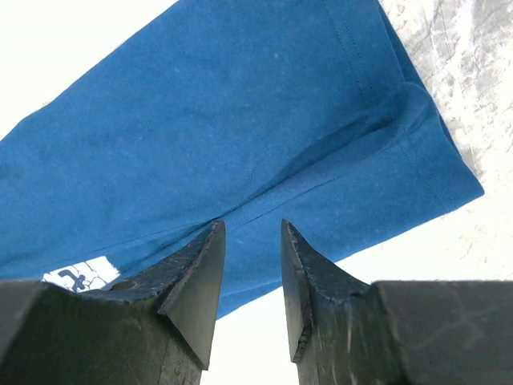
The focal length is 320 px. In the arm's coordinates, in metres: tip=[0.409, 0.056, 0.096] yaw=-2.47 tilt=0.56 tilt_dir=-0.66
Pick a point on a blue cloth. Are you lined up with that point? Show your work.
Blue cloth: pixel (252, 114)
Where the gripper would land: (271, 185)
Gap right in the picture ≈ -0.015 m
Gap up in the picture ≈ 0.046 m
Picture right, in the arm's axes = (cos(yaw), sin(yaw)) = (cos(-2.47), sin(-2.47)) = (-0.783, -0.622)
Picture up, in the arm's axes = (-sin(yaw), cos(yaw)) = (0.622, -0.783)
Move = gap right × picture right + gap up × picture up = -0.015 × (-0.783, -0.622) + 0.046 × (0.622, -0.783) = (0.040, -0.027) m
New position = tip + move = (0.409, 0.056) + (0.040, -0.027) = (0.449, 0.029) m
Length of the move = √(0.040² + (-0.027)²) = 0.048 m
Lined up (within 0.02 m)? 0.048 ≥ 0.02, so no
